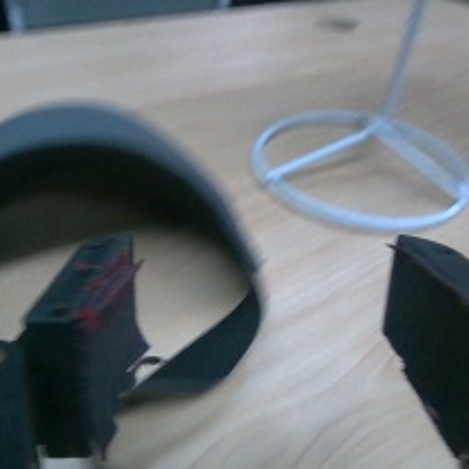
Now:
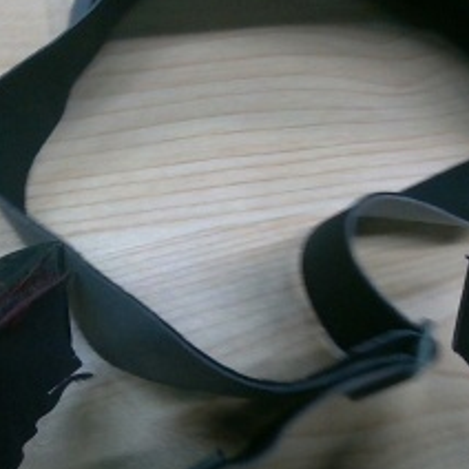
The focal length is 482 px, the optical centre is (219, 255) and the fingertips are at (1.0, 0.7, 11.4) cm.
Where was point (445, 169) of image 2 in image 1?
[200, 334]
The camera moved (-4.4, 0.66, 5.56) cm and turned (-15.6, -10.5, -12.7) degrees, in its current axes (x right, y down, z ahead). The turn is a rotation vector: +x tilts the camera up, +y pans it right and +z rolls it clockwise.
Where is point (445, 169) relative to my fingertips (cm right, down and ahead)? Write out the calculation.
Same point in image 1: (200, 334)
Lens distortion: small
Without the rotation = (200, 334) rotated by (15.6, 10.5, 12.7) degrees = (286, 206)
Parallax in x = 286 - 445 = -159 px
Pixels from centre = 286 - 219 = 67 px
Depth = (focal length * move right - pixels from centre * move ahead) / parallax = (482 * (-4.4) - 67 * 5.56) / (-159) = (-2120.8 - 372.52) / (-159) = -2493.32 / (-159) = 15.7 cm
Right of the camera = (x - centre x) * depth / focal length = (445 - 219) * 15.7 / 482 = 7.4 cm
Down from the camera = (y - centre y) * depth / focal length = (169 - 255) * 15.7 / 482 = -2.8 cm
Offset = (right, down, depth) - fingertips = (7.4, -2.8, 15.7) - (1.0, 0.7, 11.4) = (6.4, -3.5, 4.3) cm
Would closing now pinch that exact spot? no
